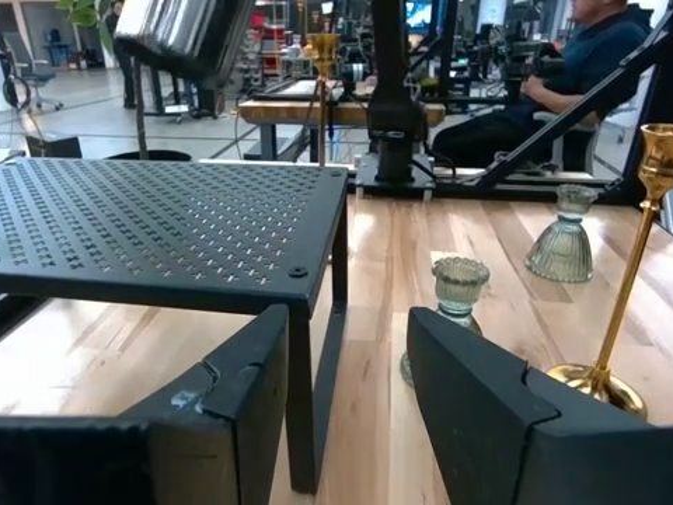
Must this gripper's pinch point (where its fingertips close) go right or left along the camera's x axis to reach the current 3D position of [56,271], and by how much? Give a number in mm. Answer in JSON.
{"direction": "left", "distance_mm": 167}

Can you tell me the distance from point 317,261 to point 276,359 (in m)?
0.189

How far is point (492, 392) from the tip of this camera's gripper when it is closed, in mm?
46

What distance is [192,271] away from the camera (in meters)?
0.259

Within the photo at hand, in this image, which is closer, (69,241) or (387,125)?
(69,241)

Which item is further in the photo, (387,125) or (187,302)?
(387,125)

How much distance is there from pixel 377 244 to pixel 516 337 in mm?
256

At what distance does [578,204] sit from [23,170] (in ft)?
2.003

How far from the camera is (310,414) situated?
0.893 ft

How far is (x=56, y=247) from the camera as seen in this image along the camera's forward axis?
0.281m

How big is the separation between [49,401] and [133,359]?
8.4 centimetres

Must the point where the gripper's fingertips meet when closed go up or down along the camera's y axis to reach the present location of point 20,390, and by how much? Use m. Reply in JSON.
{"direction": "down", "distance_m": 0.101}

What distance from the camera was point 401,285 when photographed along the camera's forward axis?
585 mm

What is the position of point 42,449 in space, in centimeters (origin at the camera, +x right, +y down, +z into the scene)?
(-2.3, 1.6, 3.4)

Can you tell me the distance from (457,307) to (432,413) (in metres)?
0.285

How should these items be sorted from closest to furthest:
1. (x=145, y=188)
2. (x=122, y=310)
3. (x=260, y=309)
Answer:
(x=260, y=309) → (x=145, y=188) → (x=122, y=310)

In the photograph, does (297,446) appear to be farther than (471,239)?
No

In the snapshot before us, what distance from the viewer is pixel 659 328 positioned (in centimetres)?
50.4

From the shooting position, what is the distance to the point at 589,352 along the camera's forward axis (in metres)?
0.470

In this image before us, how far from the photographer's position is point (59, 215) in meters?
0.330

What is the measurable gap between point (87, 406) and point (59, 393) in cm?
3.5

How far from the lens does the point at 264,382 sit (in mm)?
73

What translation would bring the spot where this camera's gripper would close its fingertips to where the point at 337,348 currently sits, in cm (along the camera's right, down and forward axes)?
(-0.4, 7.4, 33.8)

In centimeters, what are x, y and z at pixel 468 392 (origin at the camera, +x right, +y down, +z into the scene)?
(2.2, 2.3, 7.6)

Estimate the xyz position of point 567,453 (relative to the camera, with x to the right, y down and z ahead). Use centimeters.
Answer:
(2.6, 2.3, 5.3)

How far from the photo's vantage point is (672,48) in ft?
2.412

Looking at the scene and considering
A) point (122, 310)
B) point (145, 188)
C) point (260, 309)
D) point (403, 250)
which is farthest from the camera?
point (403, 250)
